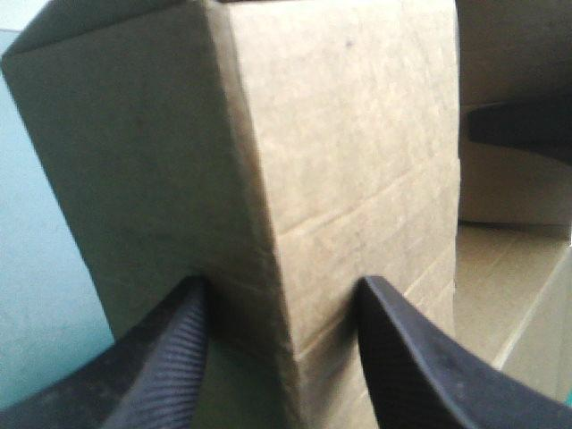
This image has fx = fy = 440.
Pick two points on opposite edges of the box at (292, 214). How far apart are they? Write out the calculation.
Real size ~ 14.4 cm
Endpoints: (65, 214), (456, 214)
Size in pixels = 456 - 65 = 391 px
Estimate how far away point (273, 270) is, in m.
0.094
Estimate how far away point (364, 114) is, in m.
0.115
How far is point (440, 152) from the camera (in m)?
0.157
